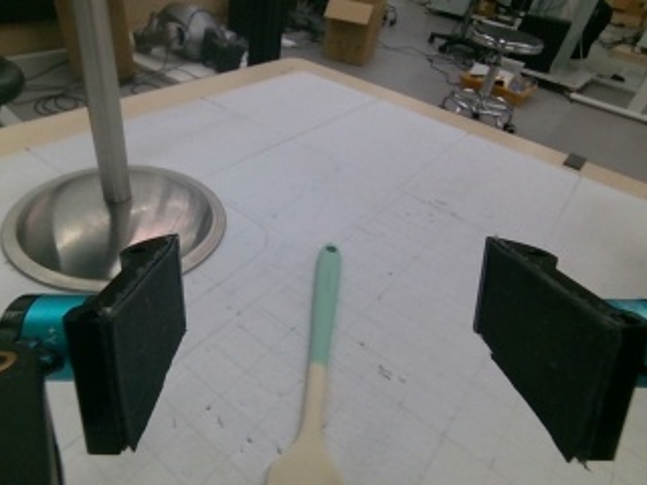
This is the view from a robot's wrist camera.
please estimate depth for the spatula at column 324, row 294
Around 277 mm.
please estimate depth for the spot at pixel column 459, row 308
Around 295 mm.
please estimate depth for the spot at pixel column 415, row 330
Around 272 mm.
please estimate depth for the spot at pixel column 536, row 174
Around 479 mm.
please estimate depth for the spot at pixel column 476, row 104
Around 2282 mm.
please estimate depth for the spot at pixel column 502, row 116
Around 2312 mm.
